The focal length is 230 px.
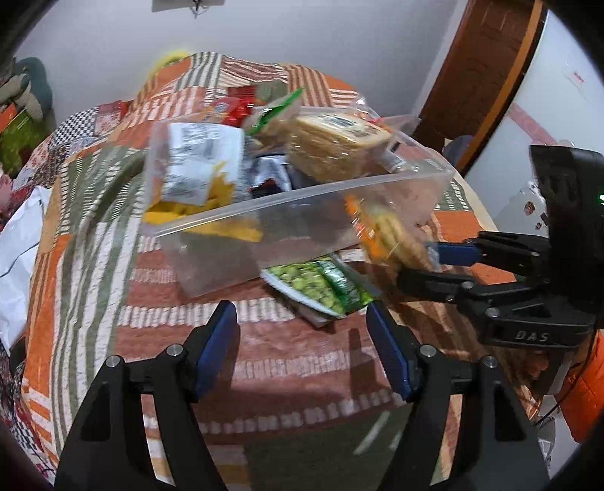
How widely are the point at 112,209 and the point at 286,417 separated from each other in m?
0.242

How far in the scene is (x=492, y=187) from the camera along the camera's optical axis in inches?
36.98

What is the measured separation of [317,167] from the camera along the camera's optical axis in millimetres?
150

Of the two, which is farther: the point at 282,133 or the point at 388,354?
the point at 282,133

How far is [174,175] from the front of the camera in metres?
0.094

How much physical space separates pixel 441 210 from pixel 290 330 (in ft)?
0.794

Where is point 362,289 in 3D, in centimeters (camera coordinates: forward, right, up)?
(15.6, 4.1, -3.1)

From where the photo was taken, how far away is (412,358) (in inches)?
2.78

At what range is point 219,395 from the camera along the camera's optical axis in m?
0.106

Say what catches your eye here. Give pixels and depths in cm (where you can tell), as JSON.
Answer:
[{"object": "wooden door", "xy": [479, 76]}, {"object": "green pea snack bag", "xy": [317, 287], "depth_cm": 14.0}, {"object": "white plastic bag", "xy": [15, 257]}, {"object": "striped patchwork bedspread", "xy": [94, 246]}, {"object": "clear plastic bin", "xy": [302, 223]}]

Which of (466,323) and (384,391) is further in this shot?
(466,323)

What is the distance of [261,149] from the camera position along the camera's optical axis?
0.582 feet

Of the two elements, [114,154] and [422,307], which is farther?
[114,154]

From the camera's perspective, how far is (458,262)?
0.155 meters

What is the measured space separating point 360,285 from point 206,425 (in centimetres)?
13.5

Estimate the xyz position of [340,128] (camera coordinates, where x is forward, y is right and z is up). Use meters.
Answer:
(0.143, 0.026, 0.078)

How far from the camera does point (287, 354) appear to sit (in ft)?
0.430

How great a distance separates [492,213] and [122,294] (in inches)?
58.12
